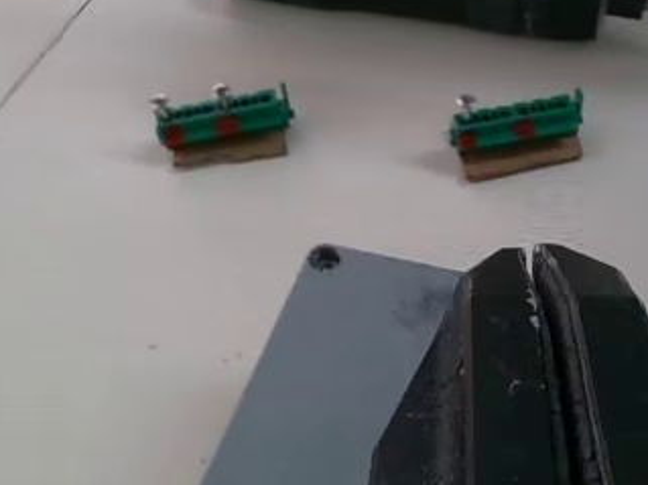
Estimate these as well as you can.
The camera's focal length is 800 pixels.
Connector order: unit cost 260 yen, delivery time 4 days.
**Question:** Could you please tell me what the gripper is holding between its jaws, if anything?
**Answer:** Nothing that can be seen.

**Question:** How far into the scene is the spot at x=336, y=398, counting from the camera? Answer in a sentence.
**Answer:** The spot at x=336, y=398 sits about 6.8 inches away.

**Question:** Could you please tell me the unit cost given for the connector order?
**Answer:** The unit cost is 260 yen.

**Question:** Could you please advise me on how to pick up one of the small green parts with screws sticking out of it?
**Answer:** Please grip it gently by its long sides, keeping clear of the screws on top.

**Question:** distance from the spot at x=336, y=398 to the surface at x=352, y=159? Tell me briefly.
**Answer:** Estimated: 5.6 inches.

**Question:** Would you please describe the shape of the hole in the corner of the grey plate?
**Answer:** The hole is round.

